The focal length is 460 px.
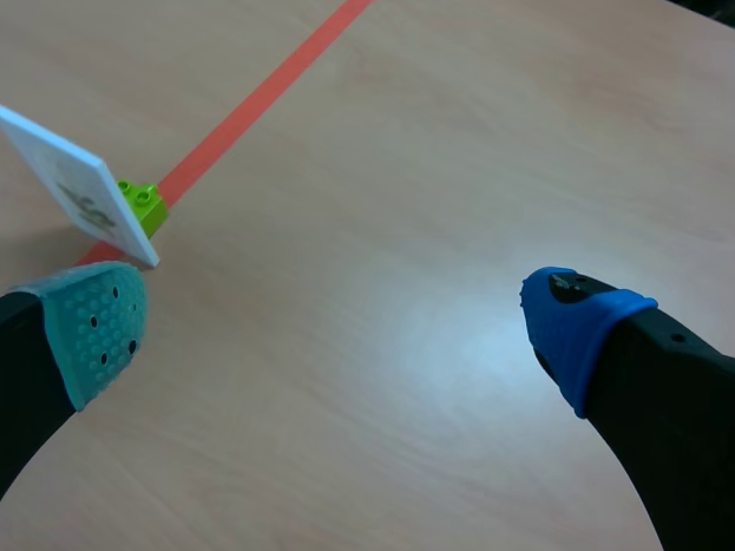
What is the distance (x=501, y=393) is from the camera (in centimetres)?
28.5

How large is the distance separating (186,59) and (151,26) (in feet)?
0.168

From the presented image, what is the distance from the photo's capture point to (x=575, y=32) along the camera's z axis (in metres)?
0.448

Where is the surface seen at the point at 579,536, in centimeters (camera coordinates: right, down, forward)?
(11.9, 14.6, 25.3)

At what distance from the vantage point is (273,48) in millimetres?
396

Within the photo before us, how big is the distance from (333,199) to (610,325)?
10.65 inches

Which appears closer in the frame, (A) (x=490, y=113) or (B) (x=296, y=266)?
(B) (x=296, y=266)

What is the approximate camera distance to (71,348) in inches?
3.60

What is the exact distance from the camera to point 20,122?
21.9 centimetres

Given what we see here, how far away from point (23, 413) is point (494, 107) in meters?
0.391

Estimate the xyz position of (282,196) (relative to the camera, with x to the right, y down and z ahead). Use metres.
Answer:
(-0.061, -0.057, 0.332)

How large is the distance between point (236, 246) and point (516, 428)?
213 millimetres

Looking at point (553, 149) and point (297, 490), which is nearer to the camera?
point (297, 490)

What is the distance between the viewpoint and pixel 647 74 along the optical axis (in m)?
0.431

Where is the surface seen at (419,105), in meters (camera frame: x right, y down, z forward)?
(0.043, -0.142, 0.384)

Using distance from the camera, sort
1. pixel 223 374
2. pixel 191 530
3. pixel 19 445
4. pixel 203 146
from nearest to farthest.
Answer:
1. pixel 19 445
2. pixel 191 530
3. pixel 223 374
4. pixel 203 146

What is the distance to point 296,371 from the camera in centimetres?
27.9

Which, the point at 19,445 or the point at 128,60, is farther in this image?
the point at 128,60

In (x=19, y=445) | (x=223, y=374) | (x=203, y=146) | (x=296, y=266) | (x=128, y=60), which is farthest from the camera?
(x=128, y=60)

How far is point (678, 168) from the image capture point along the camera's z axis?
38.3 centimetres

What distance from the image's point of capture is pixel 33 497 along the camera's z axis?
238mm

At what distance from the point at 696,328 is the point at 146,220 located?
0.381 metres

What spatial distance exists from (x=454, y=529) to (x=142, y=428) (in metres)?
0.181
